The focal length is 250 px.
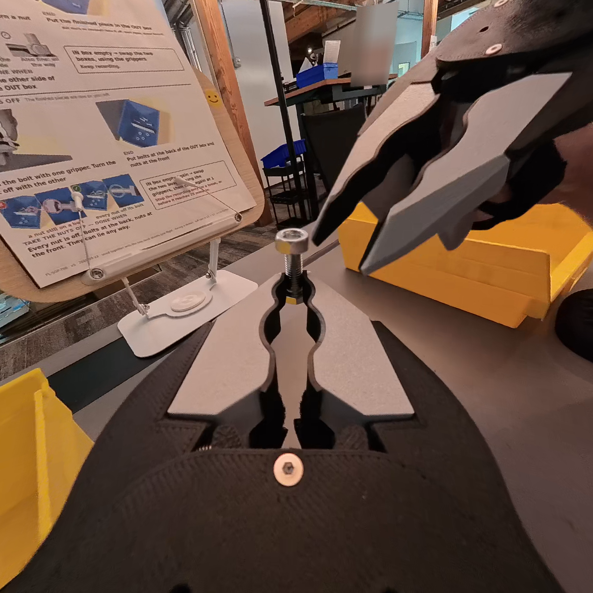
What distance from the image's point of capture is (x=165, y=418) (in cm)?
6.4

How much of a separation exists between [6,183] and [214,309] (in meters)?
0.27

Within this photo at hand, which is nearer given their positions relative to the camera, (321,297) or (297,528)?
(297,528)

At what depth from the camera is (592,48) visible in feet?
0.30

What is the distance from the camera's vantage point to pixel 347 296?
1.297 ft

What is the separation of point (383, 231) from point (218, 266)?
2467 mm

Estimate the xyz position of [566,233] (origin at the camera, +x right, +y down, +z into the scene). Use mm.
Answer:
(378, -88, 348)

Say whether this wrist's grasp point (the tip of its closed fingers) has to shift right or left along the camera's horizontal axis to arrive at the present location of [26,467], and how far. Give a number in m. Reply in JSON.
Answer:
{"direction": "left", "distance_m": 0.237}

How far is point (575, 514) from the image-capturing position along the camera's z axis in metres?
0.16

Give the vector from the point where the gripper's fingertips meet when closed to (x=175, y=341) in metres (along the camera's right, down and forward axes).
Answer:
(-0.181, 0.081, 0.220)

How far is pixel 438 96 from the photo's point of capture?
122 mm

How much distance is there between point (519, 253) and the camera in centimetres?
23.6

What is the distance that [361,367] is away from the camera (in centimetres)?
7.6

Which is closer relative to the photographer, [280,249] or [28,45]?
[280,249]

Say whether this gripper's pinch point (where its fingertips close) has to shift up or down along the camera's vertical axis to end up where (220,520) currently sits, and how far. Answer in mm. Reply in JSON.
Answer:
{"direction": "down", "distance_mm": 54}

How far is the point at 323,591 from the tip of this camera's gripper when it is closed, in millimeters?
130

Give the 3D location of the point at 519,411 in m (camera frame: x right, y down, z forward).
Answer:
(0.191, 0.098, 0.213)

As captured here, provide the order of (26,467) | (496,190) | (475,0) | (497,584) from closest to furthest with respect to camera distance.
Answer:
(497,584) → (496,190) → (26,467) → (475,0)

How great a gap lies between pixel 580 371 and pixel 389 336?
277 mm

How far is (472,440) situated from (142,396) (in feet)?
0.28

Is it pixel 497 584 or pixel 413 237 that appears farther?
pixel 413 237

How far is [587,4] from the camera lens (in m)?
0.10

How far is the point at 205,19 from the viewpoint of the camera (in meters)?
2.20

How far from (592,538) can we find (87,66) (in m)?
0.60

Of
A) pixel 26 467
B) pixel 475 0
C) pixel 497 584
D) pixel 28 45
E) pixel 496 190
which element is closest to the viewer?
pixel 497 584

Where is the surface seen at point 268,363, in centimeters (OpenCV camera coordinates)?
(-0.9, 2.1, 7.8)

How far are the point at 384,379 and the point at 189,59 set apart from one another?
532.7 centimetres
